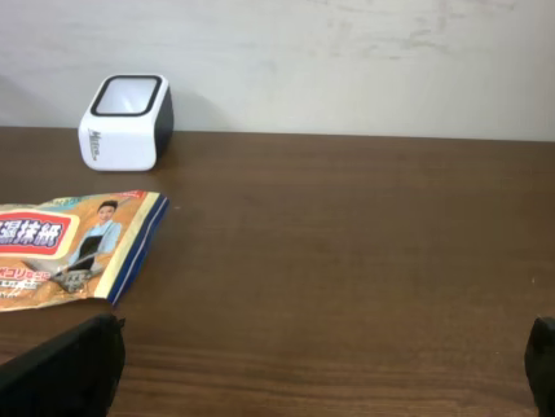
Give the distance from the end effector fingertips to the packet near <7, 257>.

34.0 centimeters

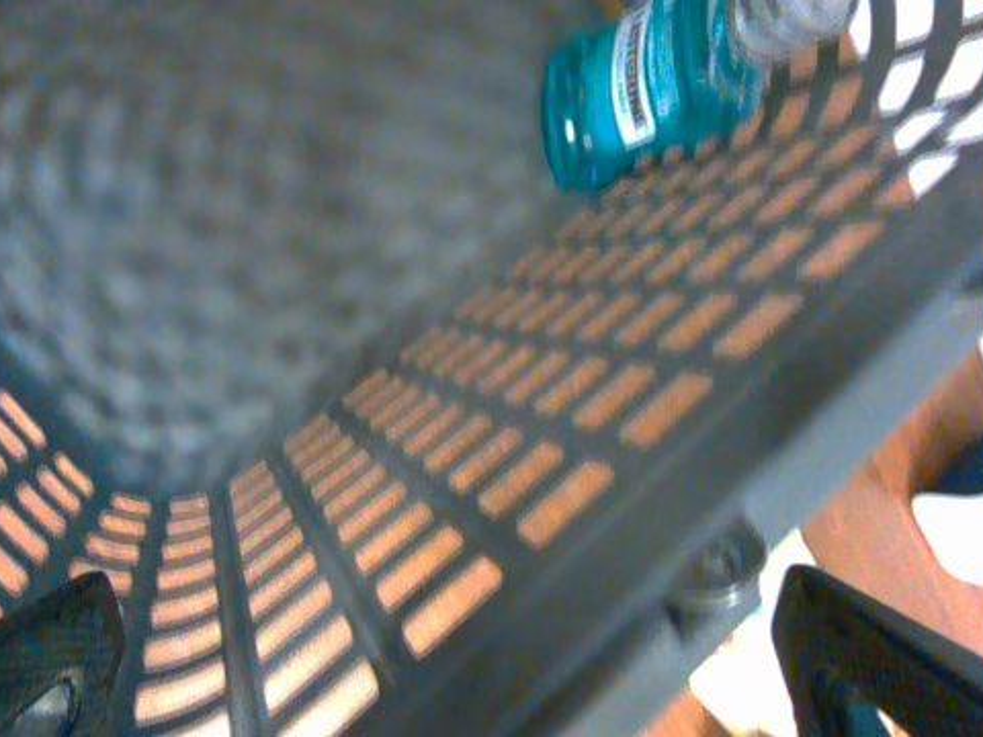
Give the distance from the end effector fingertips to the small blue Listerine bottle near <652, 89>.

25.8 centimeters

